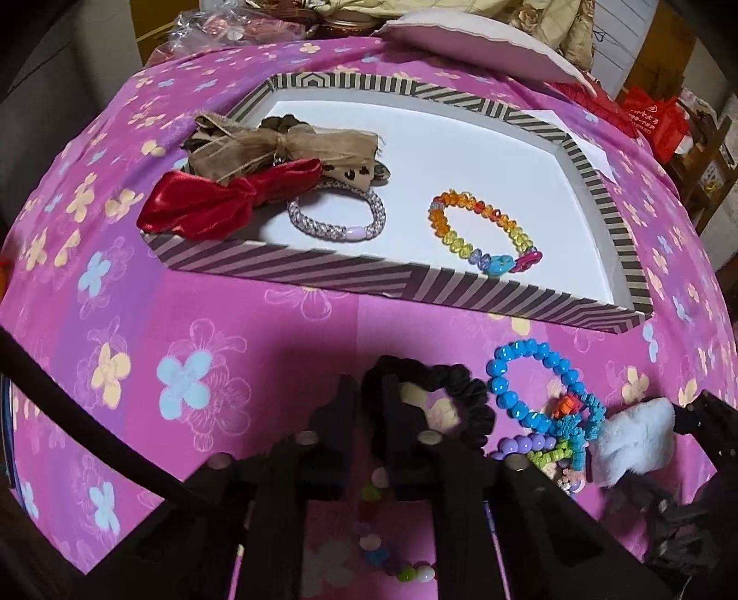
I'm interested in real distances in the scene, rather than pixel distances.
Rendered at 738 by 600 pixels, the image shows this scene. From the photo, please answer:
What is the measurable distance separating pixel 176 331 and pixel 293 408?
0.080 metres

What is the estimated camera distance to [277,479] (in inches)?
2.40

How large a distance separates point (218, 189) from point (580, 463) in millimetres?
240

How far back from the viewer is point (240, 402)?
0.398 ft

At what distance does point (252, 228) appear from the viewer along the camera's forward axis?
0.521 feet

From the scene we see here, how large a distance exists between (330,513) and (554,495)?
9.6 centimetres

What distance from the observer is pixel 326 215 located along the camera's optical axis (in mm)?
168

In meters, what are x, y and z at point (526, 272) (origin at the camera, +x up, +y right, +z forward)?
(0.025, 0.104, 0.166)

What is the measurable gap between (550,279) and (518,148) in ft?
0.544

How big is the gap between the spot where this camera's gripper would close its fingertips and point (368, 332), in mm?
26

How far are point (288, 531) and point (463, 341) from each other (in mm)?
124

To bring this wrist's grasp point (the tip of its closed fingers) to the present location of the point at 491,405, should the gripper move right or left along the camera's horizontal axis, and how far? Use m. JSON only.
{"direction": "right", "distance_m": 0.063}

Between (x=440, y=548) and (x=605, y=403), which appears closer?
(x=440, y=548)

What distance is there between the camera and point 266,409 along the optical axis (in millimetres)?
122

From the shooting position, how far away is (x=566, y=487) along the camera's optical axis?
10.5cm

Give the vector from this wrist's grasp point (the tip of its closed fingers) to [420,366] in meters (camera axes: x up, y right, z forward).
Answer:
(0.008, 0.025, 0.003)

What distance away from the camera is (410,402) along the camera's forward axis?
0.427ft

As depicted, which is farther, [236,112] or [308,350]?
[236,112]

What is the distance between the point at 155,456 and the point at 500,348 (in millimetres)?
194

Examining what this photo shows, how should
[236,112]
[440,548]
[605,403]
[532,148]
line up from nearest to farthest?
[440,548]
[605,403]
[236,112]
[532,148]

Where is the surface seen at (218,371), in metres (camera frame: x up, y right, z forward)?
(-0.031, -0.076, 0.126)

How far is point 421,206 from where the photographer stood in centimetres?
17.8

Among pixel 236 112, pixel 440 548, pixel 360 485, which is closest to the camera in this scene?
pixel 440 548

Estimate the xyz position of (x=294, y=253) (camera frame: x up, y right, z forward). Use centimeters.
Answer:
(2.4, -3.2, 11.7)

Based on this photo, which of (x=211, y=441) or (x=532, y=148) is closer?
(x=211, y=441)

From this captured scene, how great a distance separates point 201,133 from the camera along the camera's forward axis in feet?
0.405

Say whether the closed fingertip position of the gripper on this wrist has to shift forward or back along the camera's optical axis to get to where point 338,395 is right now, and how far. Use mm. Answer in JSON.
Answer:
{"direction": "back", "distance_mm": 27}
